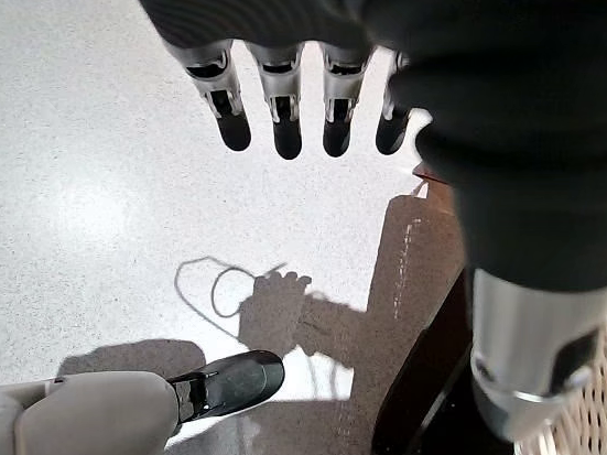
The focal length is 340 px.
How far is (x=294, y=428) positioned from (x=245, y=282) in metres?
0.21

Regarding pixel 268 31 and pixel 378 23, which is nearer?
pixel 378 23

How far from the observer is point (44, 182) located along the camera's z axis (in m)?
0.50

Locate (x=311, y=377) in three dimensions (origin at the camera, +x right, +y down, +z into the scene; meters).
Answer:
(0.011, 0.211, 0.474)

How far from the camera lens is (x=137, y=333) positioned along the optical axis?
1.484 feet

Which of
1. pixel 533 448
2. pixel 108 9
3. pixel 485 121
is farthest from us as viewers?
pixel 108 9

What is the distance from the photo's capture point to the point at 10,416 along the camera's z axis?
0.15 metres

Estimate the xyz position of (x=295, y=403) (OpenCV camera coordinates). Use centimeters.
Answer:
(-1.1, 24.2, 46.1)

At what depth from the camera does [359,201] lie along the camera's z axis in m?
0.58

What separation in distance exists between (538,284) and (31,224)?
0.59 metres

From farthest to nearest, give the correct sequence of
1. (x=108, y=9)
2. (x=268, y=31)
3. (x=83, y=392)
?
(x=108, y=9) > (x=83, y=392) > (x=268, y=31)

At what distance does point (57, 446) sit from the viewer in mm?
161

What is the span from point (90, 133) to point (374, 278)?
0.50 meters

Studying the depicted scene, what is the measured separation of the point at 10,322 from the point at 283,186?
1.356ft

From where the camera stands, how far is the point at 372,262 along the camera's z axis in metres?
0.54

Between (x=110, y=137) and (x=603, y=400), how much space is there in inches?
24.90

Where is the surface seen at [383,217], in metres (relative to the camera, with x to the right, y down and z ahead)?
(0.132, -0.016, 0.574)

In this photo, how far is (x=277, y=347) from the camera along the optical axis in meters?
0.48

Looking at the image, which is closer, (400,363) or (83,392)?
(83,392)

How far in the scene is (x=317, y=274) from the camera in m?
0.52

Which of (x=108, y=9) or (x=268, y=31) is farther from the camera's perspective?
(x=108, y=9)

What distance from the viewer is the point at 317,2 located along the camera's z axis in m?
0.07

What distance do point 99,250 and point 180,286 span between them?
0.405ft
